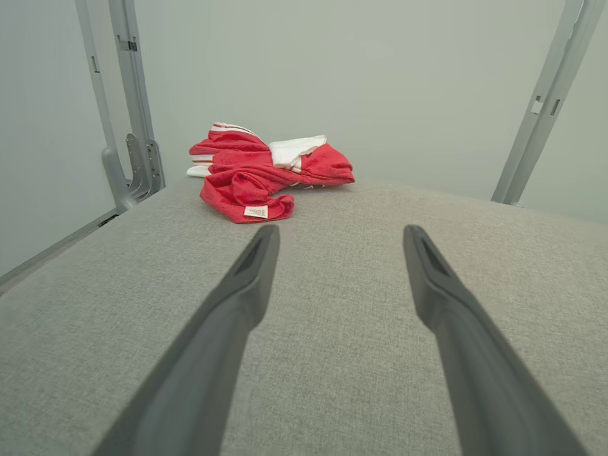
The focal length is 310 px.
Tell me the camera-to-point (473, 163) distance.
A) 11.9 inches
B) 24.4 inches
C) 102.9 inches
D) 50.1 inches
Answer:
B
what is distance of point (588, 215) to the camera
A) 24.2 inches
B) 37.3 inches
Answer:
A
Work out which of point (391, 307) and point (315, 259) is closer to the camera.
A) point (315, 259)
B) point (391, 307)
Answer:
B
